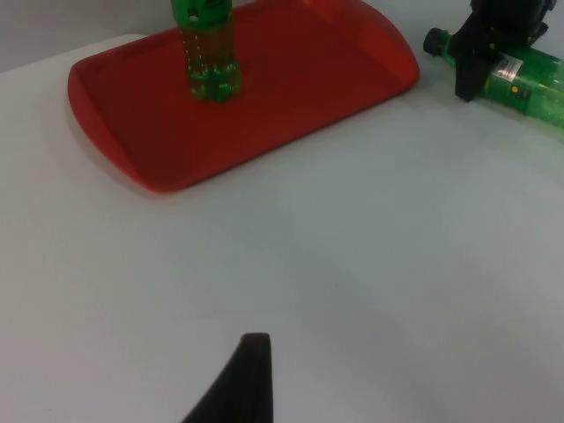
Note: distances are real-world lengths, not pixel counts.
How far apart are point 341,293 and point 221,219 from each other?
13.5 centimetres

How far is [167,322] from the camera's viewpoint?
43.7 centimetres

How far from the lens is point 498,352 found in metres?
0.418

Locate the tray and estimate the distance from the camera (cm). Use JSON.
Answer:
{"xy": [291, 97], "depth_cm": 61.7}

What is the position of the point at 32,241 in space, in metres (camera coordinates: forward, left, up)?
(0.492, 0.229, -0.019)

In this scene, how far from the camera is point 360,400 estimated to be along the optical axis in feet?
1.295

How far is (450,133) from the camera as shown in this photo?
1.903ft

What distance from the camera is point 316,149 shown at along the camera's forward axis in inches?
22.34

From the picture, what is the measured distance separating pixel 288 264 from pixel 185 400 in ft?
0.464

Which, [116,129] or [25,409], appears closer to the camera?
[25,409]

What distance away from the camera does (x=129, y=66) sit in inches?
25.92

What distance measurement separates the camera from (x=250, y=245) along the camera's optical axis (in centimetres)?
48.6

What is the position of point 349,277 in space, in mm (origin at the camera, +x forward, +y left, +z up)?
(463, -55, -48)

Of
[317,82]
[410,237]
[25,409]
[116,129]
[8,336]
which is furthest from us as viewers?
[317,82]

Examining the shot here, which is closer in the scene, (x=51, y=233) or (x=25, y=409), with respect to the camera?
(x=25, y=409)

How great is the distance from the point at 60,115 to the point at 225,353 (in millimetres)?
356

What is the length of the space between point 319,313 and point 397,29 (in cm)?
39.1

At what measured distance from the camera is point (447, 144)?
57.0cm
